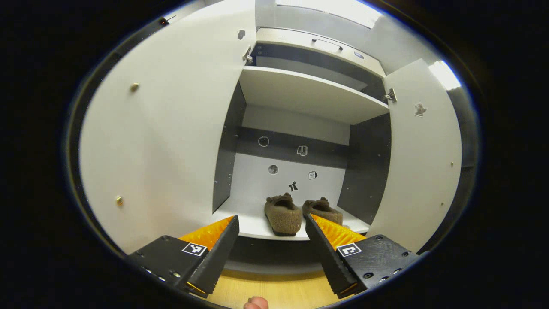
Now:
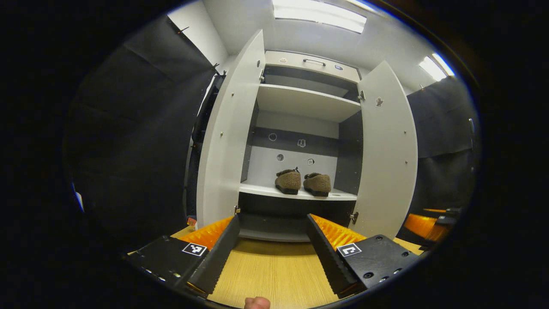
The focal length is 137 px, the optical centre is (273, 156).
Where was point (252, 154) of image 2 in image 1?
[235, 165]
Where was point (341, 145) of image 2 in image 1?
[352, 154]
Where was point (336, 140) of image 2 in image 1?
[346, 147]
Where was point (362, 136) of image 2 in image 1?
[386, 149]
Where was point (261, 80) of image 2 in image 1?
[248, 61]
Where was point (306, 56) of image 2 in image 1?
[315, 36]
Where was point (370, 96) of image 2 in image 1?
[403, 98]
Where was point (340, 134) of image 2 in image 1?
[351, 139]
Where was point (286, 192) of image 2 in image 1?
[279, 234]
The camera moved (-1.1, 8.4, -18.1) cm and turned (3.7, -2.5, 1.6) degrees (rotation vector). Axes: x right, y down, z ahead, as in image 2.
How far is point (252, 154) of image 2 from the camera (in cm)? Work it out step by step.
In image 1: (235, 165)
Lens distortion: small
With the camera's turn undone = (235, 165) rotated by (-3.7, 2.5, -1.6) degrees = (242, 175)
Shift in y = 175 - 154 = 21 px
Pixels from centre = 175 - 156 = 19 px
Depth = (focal length × move down - pixels from centre × move ahead) / shift = (137 × 8.4 - 19 × (-18.1)) / 21 = (1150.8 - (-343.9)) / 21 = 1494.7 / 21 = 71.2 cm
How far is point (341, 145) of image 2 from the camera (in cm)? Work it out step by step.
In image 1: (352, 154)
Lens distortion: too large to triangulate
Estimated depth ≈ 67.8 cm
